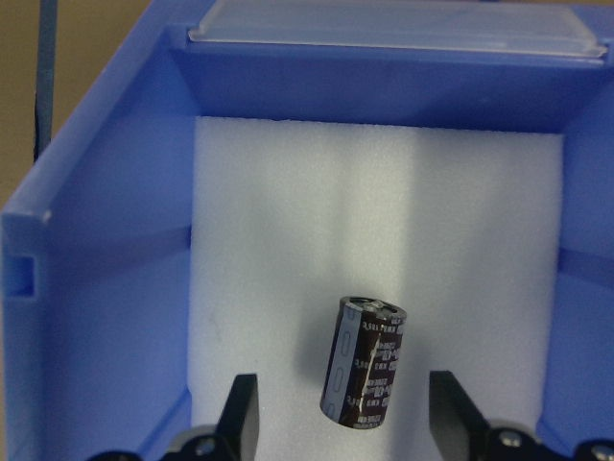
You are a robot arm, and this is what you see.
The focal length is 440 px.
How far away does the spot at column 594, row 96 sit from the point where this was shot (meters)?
0.186 meters, roughly.

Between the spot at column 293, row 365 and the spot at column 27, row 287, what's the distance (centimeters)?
Approximately 14.2 centimeters.

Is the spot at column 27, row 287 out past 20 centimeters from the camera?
no

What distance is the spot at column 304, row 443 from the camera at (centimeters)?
About 23.4 centimeters from the camera.

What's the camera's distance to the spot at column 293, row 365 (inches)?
It's roughly 9.2 inches from the lens.

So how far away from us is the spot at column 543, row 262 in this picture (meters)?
It's 0.221 meters away.

